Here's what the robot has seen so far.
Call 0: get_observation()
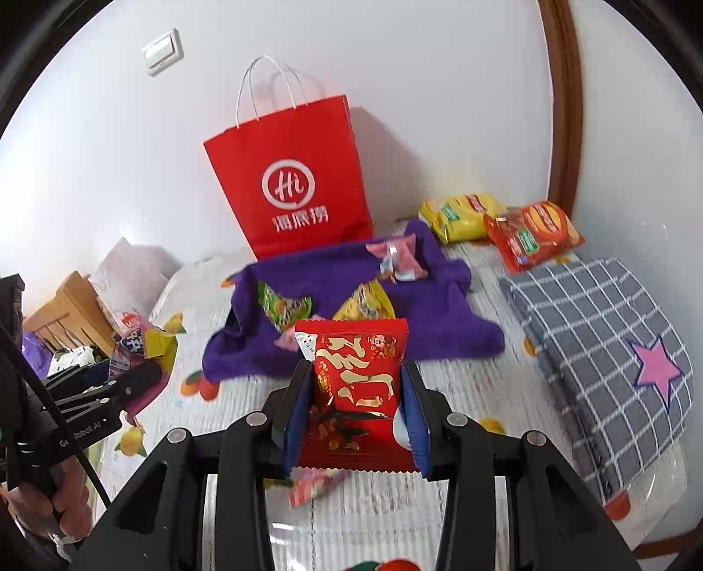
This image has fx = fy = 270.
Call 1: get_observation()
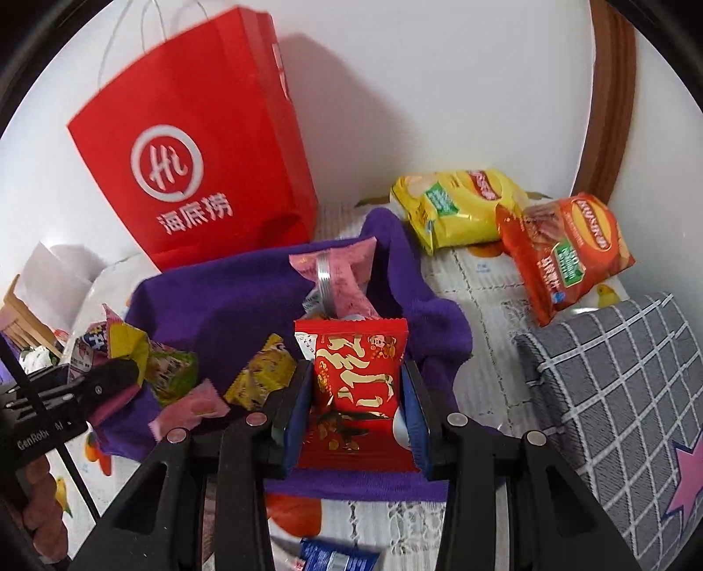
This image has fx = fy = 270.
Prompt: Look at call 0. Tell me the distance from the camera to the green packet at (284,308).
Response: 0.360 m

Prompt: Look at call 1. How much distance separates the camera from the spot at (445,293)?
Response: 0.248 m

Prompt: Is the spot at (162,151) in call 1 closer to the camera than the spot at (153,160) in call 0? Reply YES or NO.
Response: YES

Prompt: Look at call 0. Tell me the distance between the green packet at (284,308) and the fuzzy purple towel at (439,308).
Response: 0.211 m

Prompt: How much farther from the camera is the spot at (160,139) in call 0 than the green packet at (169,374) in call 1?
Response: 0.192 m

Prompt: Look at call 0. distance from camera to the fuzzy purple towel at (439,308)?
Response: 0.355 m

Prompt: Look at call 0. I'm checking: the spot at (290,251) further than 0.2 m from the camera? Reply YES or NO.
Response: YES

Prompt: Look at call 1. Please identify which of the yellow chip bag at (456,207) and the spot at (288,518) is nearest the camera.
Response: the spot at (288,518)

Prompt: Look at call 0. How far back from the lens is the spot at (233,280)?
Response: 0.504 m

